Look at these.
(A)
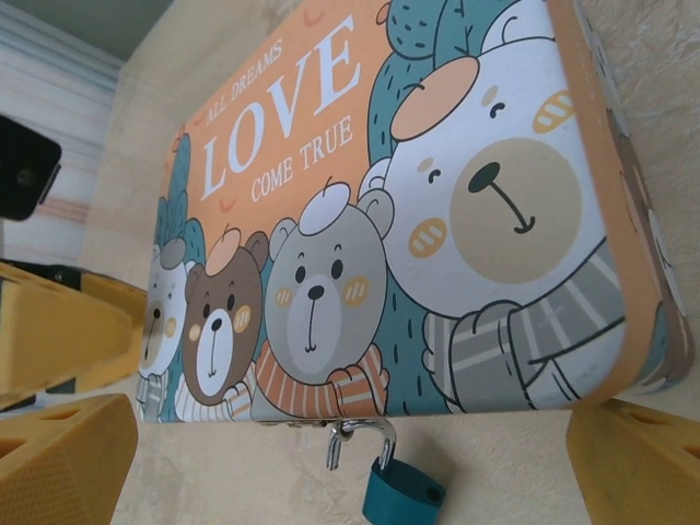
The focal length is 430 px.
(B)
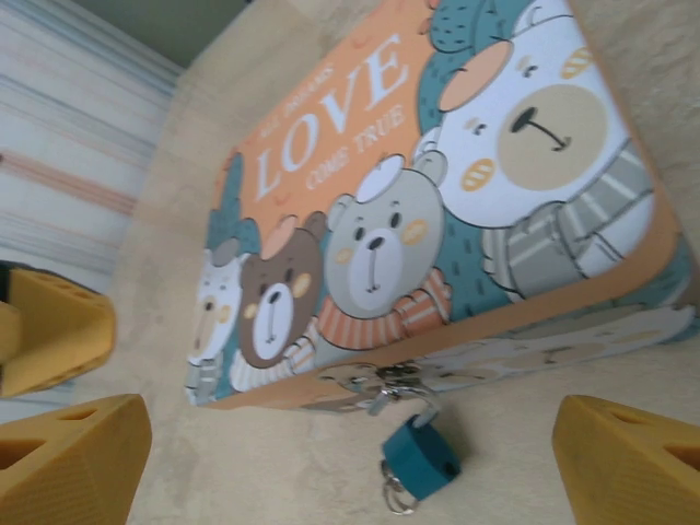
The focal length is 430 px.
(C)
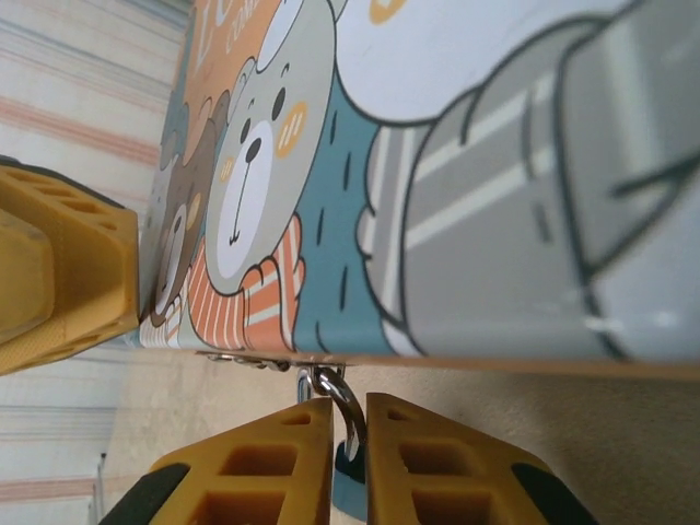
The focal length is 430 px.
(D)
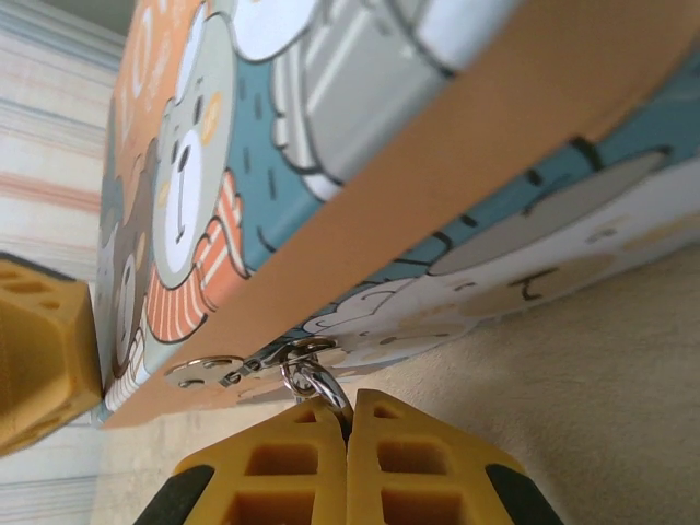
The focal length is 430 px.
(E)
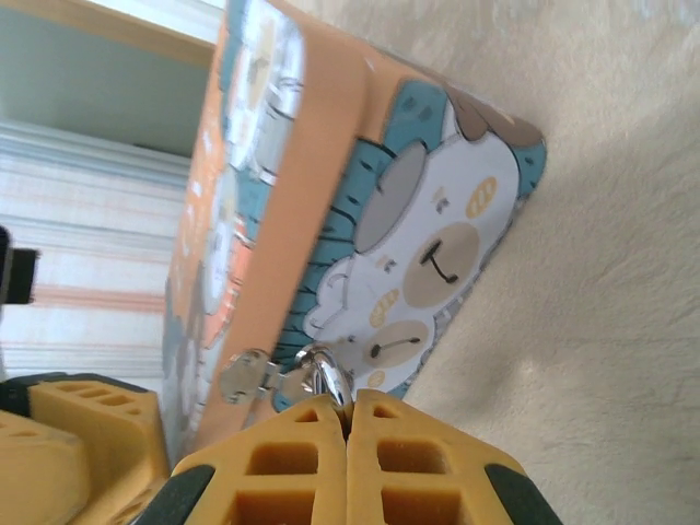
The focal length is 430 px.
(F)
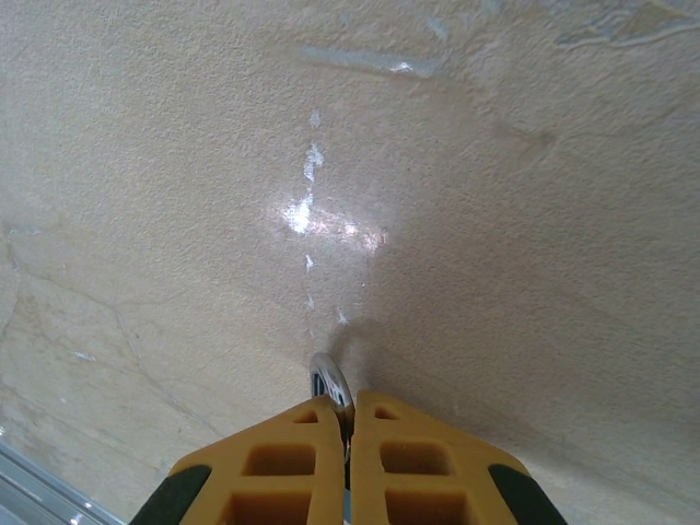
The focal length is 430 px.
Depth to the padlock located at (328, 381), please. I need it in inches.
3.7 inches
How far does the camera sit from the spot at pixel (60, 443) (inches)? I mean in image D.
24.2 inches
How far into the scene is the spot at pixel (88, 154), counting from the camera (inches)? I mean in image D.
26.1 inches
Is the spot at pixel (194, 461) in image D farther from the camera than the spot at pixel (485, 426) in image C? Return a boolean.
False
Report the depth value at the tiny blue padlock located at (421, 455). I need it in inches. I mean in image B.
5.8 inches
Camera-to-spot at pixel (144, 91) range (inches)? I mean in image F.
3.6 inches
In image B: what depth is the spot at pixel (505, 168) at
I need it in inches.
3.7 inches
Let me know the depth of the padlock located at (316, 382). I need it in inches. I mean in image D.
3.5 inches
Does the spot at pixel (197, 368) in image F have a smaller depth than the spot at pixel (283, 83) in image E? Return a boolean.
False
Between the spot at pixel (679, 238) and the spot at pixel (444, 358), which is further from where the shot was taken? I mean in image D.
The spot at pixel (444, 358)
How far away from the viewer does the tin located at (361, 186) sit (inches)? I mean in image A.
3.8 inches
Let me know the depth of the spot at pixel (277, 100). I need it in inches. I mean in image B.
15.4 inches
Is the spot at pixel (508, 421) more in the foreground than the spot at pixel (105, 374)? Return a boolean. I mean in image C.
True
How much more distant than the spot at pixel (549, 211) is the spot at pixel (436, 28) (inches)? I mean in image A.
1.0 inches
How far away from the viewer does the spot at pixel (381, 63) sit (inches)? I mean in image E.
3.2 inches
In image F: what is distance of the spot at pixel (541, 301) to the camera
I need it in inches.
3.0 inches
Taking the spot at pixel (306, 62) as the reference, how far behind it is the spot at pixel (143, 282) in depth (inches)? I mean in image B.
6.1 inches
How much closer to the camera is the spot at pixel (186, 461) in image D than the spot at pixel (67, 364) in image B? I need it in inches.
4.4 inches
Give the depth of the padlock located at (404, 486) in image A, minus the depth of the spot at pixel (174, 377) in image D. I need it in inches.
2.3 inches
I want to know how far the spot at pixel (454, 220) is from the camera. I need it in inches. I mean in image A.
3.1 inches
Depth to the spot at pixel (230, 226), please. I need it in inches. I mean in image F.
3.8 inches
